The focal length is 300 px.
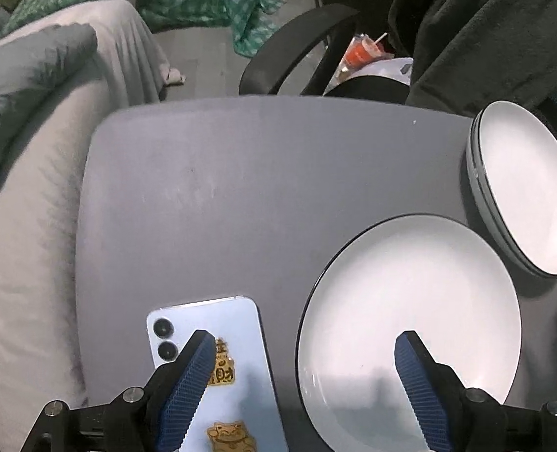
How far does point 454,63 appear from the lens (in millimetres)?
406

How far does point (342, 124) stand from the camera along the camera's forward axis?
0.224 metres

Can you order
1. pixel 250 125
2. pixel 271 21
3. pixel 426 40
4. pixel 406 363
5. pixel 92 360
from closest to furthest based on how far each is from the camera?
pixel 406 363 → pixel 92 360 → pixel 250 125 → pixel 426 40 → pixel 271 21

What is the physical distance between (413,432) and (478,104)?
1.767 feet

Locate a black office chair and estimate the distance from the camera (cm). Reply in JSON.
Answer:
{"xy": [296, 52], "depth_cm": 32.0}

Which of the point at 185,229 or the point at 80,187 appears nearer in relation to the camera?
the point at 185,229

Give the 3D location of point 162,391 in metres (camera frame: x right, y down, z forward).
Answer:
(-0.034, 0.046, 0.072)

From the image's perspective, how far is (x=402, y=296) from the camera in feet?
0.602

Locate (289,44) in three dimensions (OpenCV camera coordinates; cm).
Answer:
(0.9, -22.4, 32.3)

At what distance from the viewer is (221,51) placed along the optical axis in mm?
1064

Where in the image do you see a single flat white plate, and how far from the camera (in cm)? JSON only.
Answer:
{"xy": [402, 284], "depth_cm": 18.3}

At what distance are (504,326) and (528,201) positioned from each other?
134mm

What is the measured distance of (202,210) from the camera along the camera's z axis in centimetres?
19.3

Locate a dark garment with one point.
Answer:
(502, 13)

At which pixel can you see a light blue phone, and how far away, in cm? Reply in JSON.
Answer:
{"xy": [222, 405], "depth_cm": 15.7}

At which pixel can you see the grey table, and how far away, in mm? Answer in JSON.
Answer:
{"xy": [217, 199], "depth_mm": 196}

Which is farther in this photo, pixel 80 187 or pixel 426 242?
pixel 80 187

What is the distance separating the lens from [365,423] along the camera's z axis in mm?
155

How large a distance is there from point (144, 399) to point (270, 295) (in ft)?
0.397

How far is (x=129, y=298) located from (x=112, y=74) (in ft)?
2.182

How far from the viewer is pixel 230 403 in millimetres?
157

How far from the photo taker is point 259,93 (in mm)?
311
